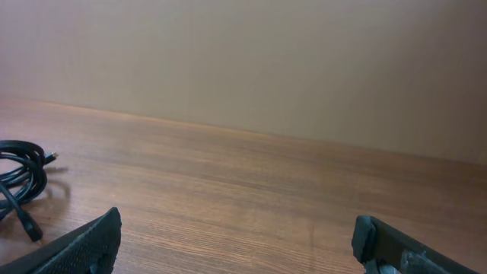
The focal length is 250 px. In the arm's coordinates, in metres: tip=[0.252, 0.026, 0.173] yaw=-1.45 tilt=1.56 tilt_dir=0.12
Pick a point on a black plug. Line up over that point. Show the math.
Black plug: at (33, 229)
Where the gripper would land: below the image
Gap right in the image: about -0.227 m
Gap up in the image: about 0.136 m
Image right, in the arm's axes = (cos(yaw), sin(yaw)) = (cos(-1.45), sin(-1.45)) = (0.121, -0.993)
Image up, in the arm's axes = (-sin(yaw), cos(yaw)) = (0.993, 0.121)
Move = gap right * image right + gap up * image up = -0.227 * (0.121, -0.993) + 0.136 * (0.993, 0.121) = (0.108, 0.242) m
Target = tip + move = (0.252, 0.026) + (0.108, 0.242) = (0.360, 0.268) m
Length of the move = sqrt(0.108^2 + 0.242^2) = 0.265 m
Lined up to begin with (within 0.02 m)? 0.265 >= 0.02, so no
